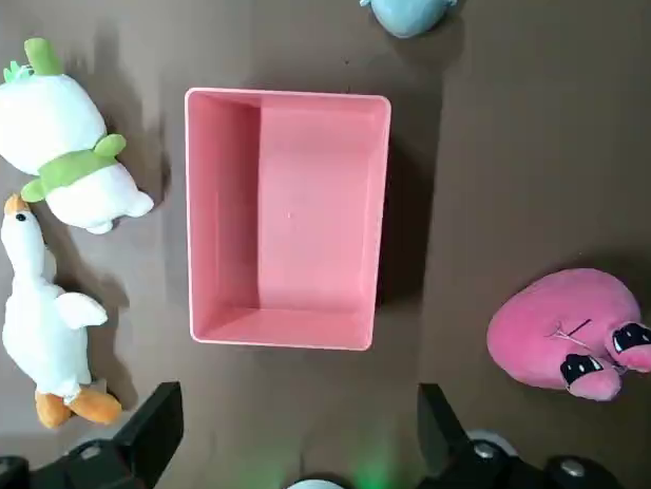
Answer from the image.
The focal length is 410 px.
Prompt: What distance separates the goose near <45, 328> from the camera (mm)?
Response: 571 mm

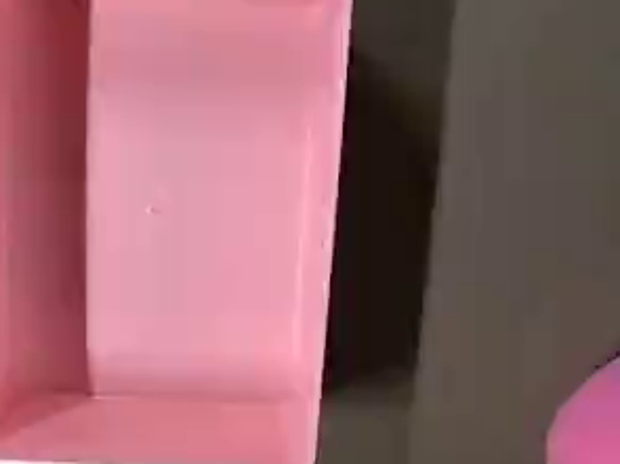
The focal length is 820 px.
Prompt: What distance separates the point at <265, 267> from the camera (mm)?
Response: 604 mm

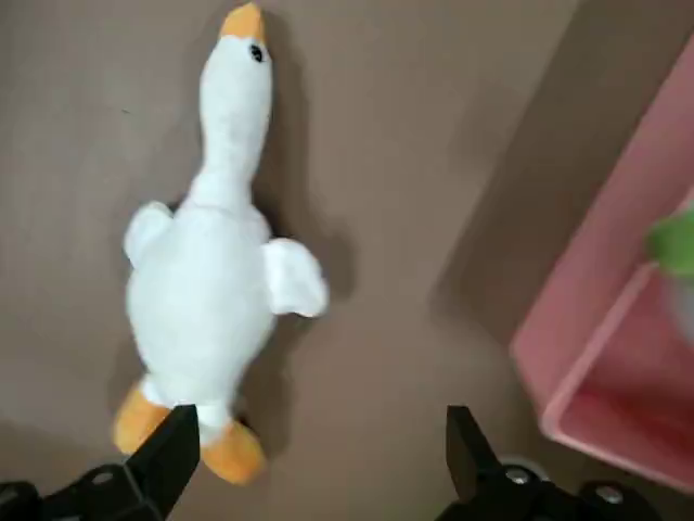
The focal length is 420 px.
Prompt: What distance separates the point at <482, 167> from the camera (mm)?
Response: 327 mm

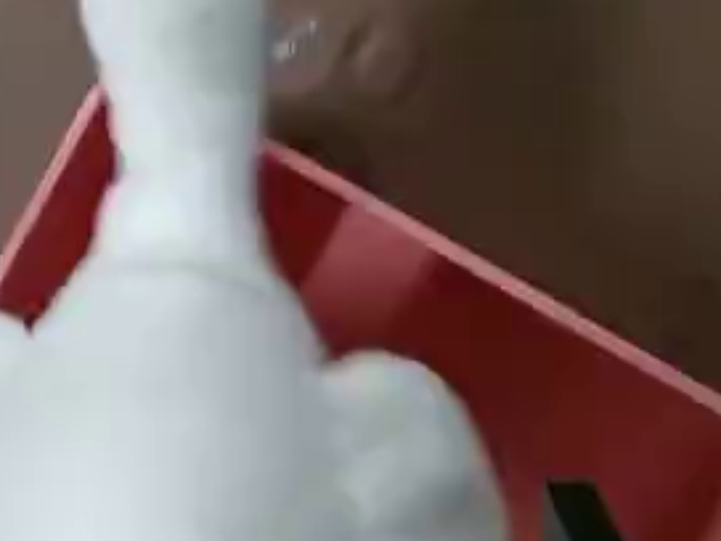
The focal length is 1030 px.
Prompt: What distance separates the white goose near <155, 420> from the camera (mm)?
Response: 201 mm

